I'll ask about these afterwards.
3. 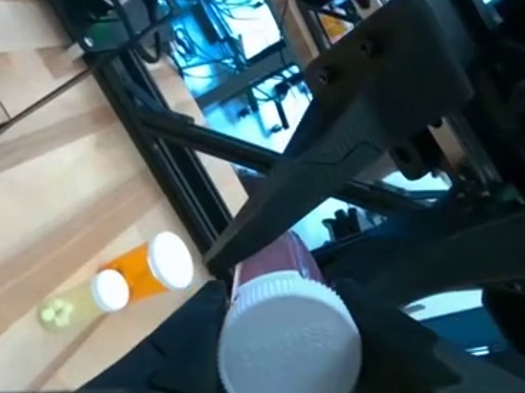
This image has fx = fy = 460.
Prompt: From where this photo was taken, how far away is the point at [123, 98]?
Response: 47 cm

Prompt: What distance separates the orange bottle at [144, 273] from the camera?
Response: 33 cm

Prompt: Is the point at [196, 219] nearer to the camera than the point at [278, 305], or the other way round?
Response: the point at [278, 305]

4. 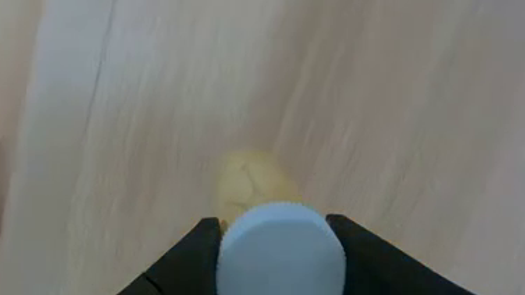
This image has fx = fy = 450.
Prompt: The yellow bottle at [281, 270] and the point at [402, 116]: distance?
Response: 9 cm

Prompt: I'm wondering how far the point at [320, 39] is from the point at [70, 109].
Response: 11 cm

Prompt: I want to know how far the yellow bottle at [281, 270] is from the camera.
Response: 9 cm

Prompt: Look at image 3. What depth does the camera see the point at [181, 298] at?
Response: 45 cm

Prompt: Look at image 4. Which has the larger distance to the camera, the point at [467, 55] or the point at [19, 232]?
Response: the point at [19, 232]

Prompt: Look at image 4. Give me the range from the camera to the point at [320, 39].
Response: 15 cm

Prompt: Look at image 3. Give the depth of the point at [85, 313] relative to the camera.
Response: 28 cm

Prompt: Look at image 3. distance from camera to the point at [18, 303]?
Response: 29 cm

